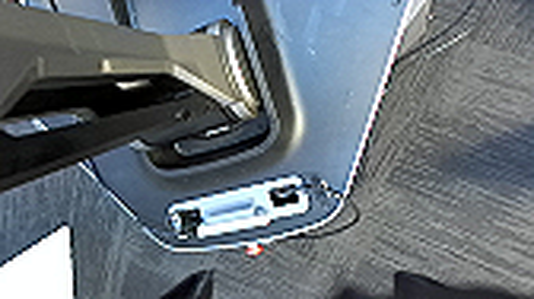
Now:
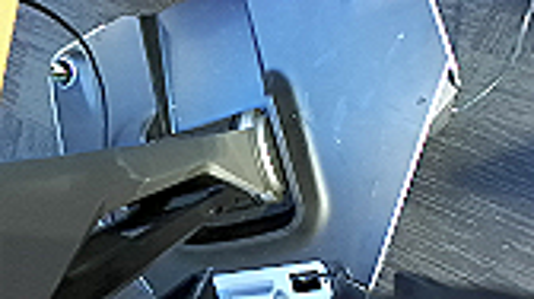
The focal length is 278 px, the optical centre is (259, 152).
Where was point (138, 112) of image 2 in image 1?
hidden
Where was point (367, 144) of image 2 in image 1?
[341, 54]
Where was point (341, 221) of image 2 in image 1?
[317, 134]
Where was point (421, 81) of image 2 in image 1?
out of view
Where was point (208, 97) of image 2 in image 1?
[175, 16]
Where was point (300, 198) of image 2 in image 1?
[274, 114]
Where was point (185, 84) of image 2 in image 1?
[150, 4]
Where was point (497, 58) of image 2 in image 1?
out of view
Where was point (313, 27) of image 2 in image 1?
out of view
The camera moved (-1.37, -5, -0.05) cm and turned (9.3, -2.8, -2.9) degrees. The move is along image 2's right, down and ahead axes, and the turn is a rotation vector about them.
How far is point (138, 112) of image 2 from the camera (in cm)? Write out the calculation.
Match in image 1: hidden, so can't triangulate
Estimated depth ≈ 47.3 cm
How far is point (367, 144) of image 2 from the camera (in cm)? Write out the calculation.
Match in image 1: (341, 54)
Lens distortion: small
Corrected for the turn = (341, 54) rotated by (-9.3, 2.8, 2.9) degrees = (356, 106)
Parallax in y = 106 − 144 = -38 px
Pixels from centre = 106 − 152 = -46 px
Depth = (focal length × move down − pixels from centre × move ahead) ÷ parallax = (278 × (-5) − (-46) × (-0.05)) ÷ (-38) = (-1390 − 2.3) ÷ (-38) = -1392.3 ÷ (-38) = 36.6 cm
